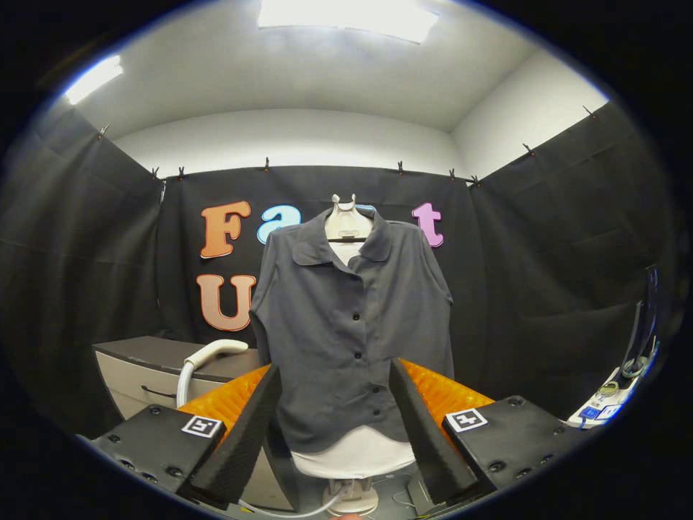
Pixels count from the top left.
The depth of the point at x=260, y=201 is 125.1 cm.
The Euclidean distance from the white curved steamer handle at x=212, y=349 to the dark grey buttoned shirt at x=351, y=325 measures 39.9 cm.
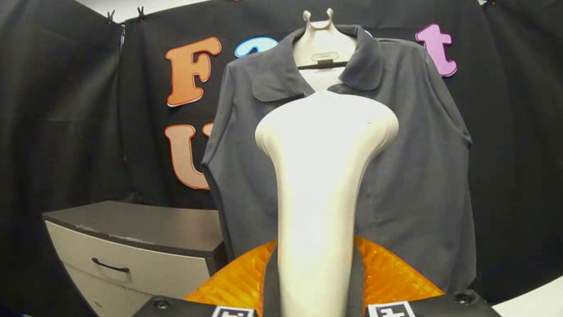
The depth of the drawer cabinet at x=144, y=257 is 46.2 cm.
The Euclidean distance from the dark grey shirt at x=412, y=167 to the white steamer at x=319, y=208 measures 34.8 cm.
